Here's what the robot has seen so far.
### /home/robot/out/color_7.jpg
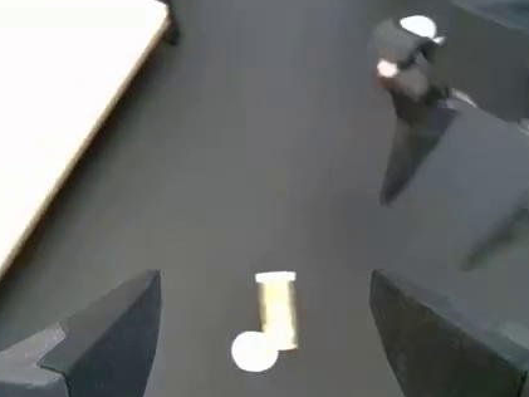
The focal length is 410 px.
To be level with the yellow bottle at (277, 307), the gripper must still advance 0.212 metres.
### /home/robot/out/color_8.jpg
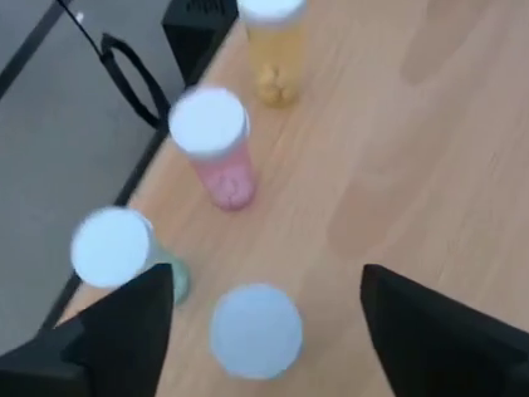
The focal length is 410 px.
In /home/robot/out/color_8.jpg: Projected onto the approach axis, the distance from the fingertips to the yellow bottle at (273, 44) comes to 0.081 metres.
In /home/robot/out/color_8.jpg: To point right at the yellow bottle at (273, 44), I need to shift 0.007 metres right and 0.065 metres up.
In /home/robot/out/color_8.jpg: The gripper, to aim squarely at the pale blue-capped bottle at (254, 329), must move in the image down.
